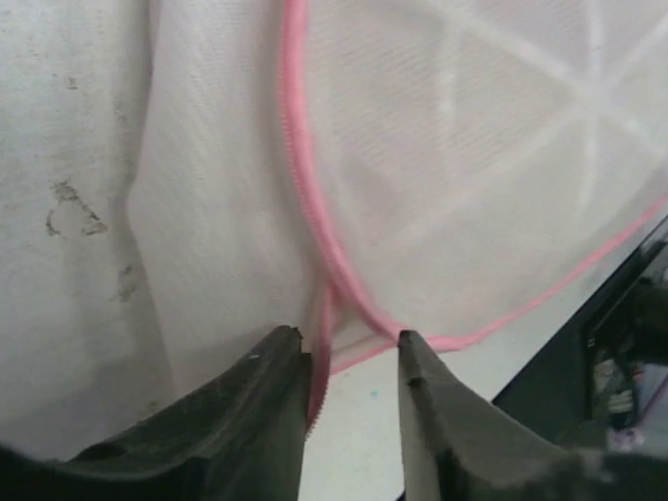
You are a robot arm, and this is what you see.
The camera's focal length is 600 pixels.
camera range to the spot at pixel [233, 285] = 151 mm.
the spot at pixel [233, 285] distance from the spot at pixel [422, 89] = 68 mm.
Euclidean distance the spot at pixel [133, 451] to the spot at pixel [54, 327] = 71 mm.
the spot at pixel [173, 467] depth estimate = 63 mm.
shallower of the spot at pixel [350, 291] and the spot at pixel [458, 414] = The spot at pixel [458, 414].
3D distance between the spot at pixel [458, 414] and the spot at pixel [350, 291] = 68 mm.
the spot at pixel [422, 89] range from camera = 151 mm.
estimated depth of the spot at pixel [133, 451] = 73 mm.
